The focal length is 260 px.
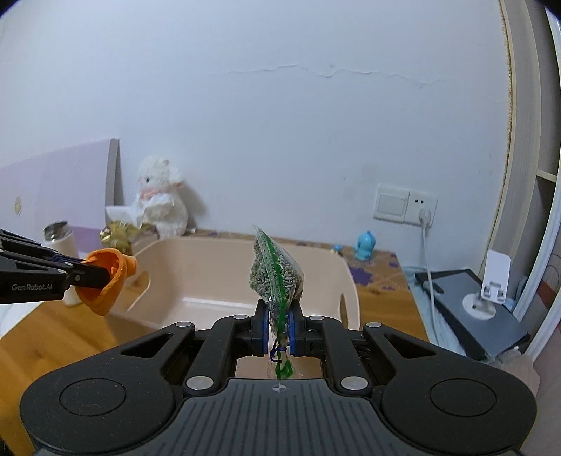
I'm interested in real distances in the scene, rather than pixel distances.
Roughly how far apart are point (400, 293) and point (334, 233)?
0.873ft

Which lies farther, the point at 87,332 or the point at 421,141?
the point at 421,141

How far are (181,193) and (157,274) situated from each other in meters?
0.40

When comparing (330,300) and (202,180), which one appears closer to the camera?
(330,300)

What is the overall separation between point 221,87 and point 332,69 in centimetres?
29.1

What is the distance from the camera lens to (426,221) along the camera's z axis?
61.7cm

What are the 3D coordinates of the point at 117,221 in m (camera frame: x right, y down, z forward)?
(-0.421, -0.063, 0.589)

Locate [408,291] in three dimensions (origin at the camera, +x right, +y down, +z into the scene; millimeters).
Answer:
(278, 98, 505)

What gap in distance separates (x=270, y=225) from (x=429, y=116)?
1.737ft

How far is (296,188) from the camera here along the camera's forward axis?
2.202 ft

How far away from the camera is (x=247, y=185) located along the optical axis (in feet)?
2.27

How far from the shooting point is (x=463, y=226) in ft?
2.02

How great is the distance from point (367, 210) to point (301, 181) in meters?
0.19

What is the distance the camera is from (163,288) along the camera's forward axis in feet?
1.35

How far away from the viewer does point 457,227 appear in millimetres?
622

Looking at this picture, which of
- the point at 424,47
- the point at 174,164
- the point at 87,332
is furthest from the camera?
the point at 174,164

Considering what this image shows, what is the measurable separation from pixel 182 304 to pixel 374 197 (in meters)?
0.52

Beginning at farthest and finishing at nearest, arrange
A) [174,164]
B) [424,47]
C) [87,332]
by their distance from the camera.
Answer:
[174,164]
[424,47]
[87,332]

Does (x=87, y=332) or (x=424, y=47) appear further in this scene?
(x=424, y=47)

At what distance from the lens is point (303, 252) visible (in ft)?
1.29

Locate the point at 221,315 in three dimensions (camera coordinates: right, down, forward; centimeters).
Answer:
(-9.5, 11.6, 41.6)

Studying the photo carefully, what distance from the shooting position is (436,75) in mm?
471

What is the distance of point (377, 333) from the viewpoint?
0.08 meters
